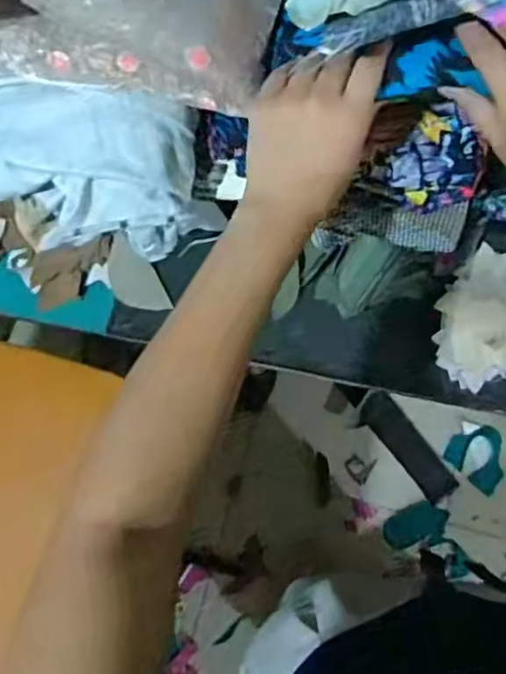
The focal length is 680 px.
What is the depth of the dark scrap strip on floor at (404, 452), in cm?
133.9
